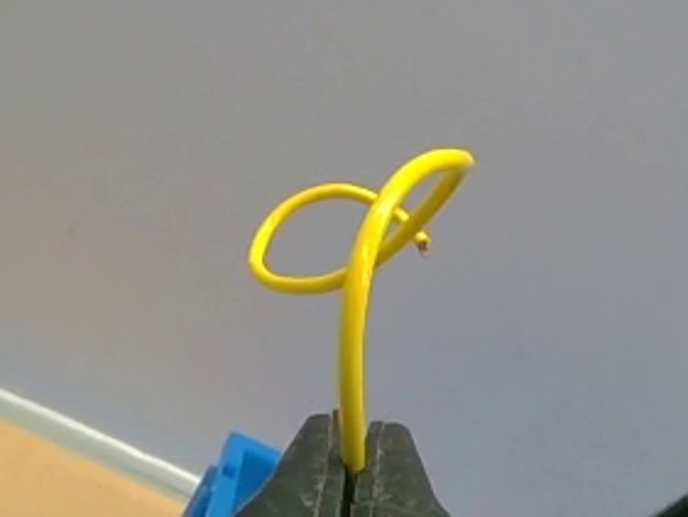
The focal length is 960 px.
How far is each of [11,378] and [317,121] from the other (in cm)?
27.8

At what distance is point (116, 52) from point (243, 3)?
81 mm

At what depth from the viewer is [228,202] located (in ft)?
1.99

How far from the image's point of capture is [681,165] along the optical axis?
579 mm

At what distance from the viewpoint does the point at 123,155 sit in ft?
1.96

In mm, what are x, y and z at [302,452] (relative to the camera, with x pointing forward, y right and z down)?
(124, -5, 25)

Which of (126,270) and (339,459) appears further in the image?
(126,270)

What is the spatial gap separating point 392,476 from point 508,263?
1.660 feet

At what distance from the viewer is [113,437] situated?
2.205ft

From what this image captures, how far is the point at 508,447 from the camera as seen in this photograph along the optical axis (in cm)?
65.8

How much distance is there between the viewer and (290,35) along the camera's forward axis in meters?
0.56

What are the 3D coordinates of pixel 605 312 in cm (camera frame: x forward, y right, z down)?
(61.7, 17.2, 3.5)

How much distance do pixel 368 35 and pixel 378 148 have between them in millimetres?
66

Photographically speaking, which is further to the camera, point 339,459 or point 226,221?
point 226,221

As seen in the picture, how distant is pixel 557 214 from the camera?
59.5cm

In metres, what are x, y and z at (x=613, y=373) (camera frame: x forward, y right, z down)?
(0.633, 0.182, 0.078)

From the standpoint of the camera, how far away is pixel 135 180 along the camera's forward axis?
1.979ft

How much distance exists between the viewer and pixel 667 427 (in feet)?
2.12

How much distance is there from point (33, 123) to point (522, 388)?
1.160ft

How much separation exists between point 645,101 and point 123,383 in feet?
1.26
